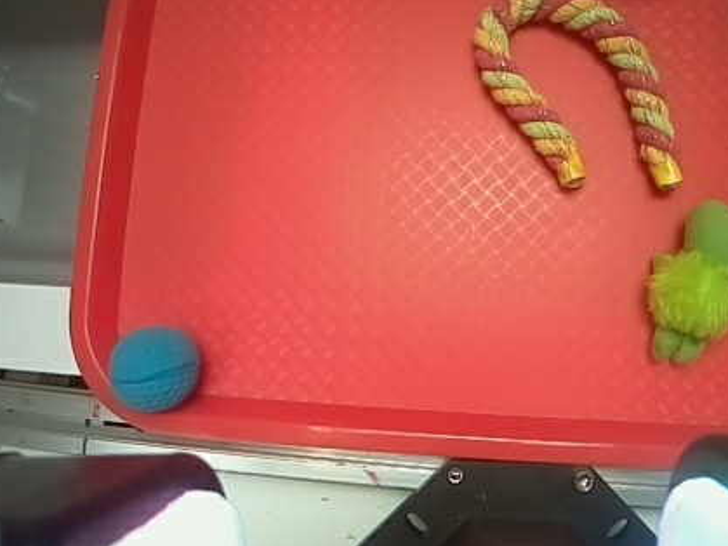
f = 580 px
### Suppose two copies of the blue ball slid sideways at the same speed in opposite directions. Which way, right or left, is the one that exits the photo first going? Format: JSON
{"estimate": "left"}

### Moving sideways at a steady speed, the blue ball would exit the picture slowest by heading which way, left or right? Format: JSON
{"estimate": "right"}

